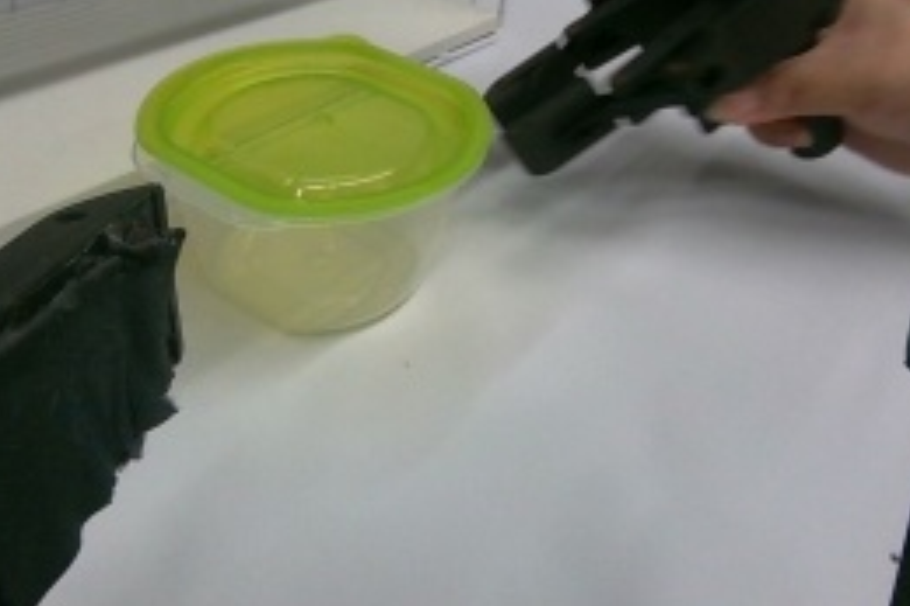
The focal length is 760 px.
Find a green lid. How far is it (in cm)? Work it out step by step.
Pixel: (320, 131)
Endpoints: (138, 141), (487, 116)
Size in pixels = √((487 - 138)² + (141 - 116)²) = 350 px
Physical size ≈ 10.6 cm
Depth = focal length × physical size / size in pixels = 760 × 10.6 / 350 = 23.0 cm
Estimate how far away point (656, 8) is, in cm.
30.0
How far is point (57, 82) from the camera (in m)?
0.323
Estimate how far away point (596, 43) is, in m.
0.309
